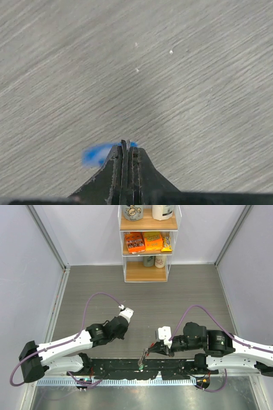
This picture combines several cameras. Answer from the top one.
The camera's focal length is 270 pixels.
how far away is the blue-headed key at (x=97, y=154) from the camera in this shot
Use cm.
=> 24.9 cm.
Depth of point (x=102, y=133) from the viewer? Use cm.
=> 24.9 cm.
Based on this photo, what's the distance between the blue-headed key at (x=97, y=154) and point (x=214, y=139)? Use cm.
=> 11.0 cm.
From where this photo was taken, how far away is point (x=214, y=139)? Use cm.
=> 24.4 cm.
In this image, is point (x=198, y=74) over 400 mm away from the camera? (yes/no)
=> No.
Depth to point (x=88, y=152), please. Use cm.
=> 25.0 cm.
